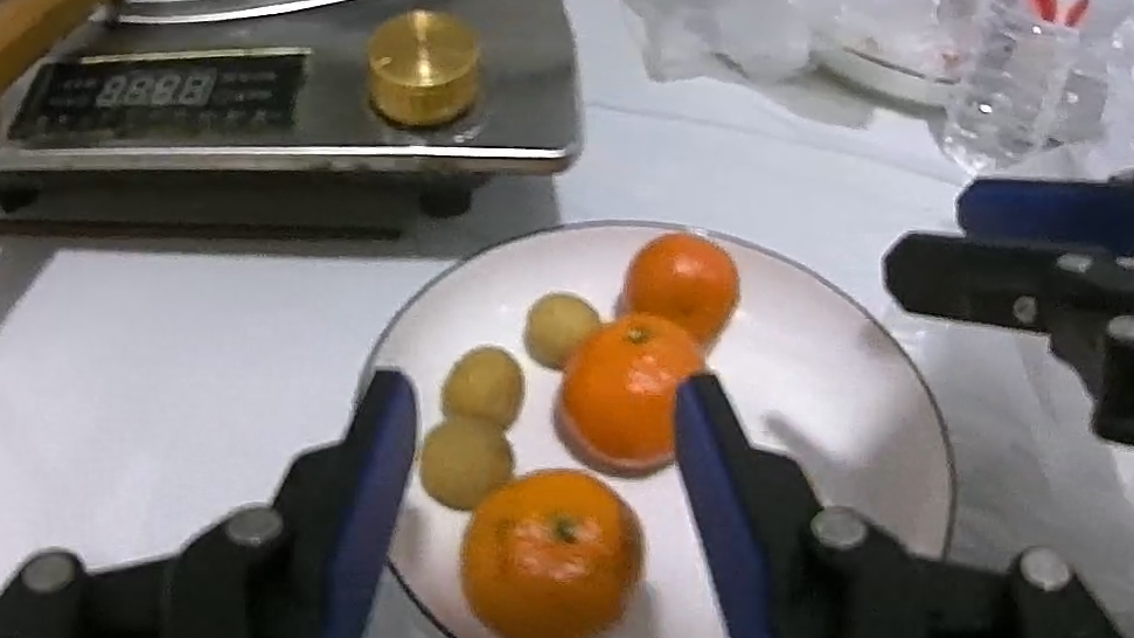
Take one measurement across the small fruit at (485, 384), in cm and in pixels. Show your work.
Physical size ≈ 2.3 cm
Edge pixels: (449, 374), (523, 395)
Apparent size = √((523 - 449)² + (395 - 374)²) = 77 px
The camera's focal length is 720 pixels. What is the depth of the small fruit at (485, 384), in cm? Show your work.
Depth = focal length · physical size / apparent size = 720 · 2.3 / 77 = 21.5 cm
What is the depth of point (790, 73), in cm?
45.0
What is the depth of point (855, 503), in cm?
19.4
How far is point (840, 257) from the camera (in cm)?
31.1
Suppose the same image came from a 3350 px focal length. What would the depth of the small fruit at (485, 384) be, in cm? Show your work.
Depth = focal length · physical size / apparent size = 3350 · 2.3 / 77 = 100.1 cm
